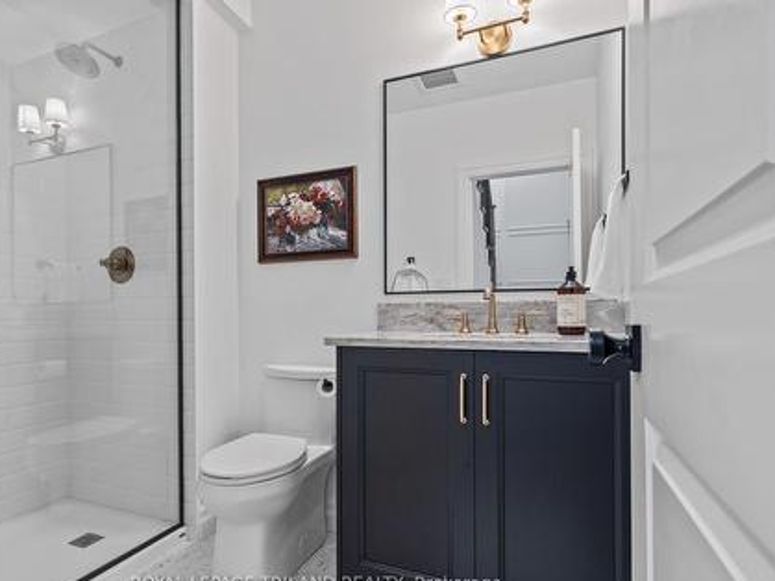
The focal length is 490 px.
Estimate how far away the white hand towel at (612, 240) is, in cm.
155.9
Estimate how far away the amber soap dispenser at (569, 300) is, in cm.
165.6
